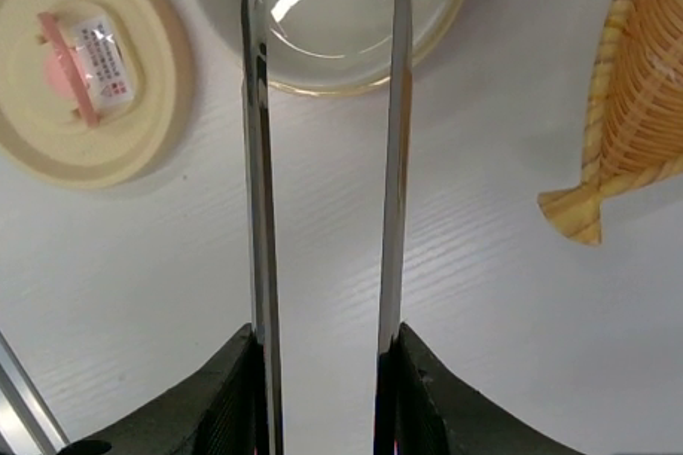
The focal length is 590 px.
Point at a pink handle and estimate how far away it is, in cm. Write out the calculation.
Position in the image: (48, 21)
Edge pixels: (43, 12), (94, 126)
Apparent size = sqrt((94 - 43)^2 + (126 - 12)^2) = 125 px
Real size: about 5.5 cm
Distance = focal length * real size / apparent size = 590 * 5.5 / 125 = 26.0 cm
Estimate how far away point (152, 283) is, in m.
0.33
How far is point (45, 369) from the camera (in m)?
0.36
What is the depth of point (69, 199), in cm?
32.1
